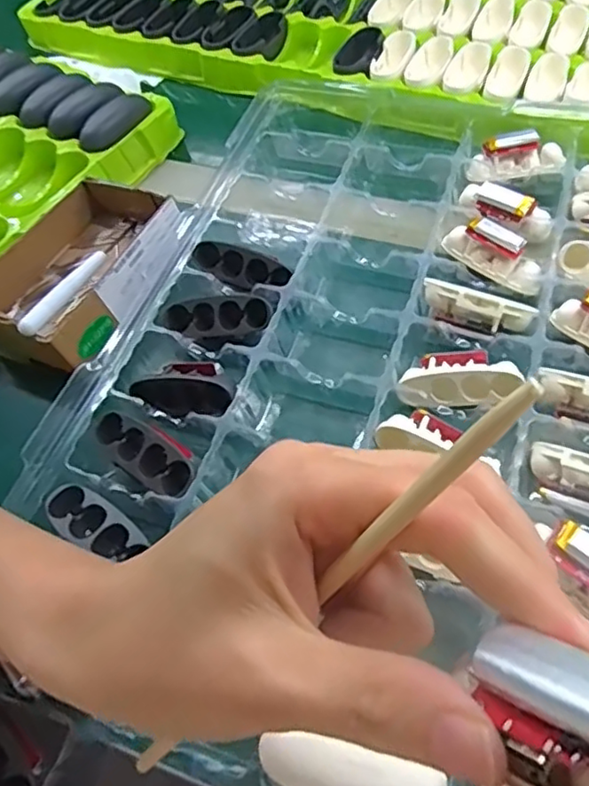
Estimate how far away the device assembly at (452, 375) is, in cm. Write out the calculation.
Opposite edges: (399, 379), (525, 379)
True span ≈ 6.6 cm
Apparent span = 525 - 399 = 126 px
Focal length ≈ 610 px
Depth = focal length * true span / apparent span = 610 * 6.6 / 126 = 32.0 cm
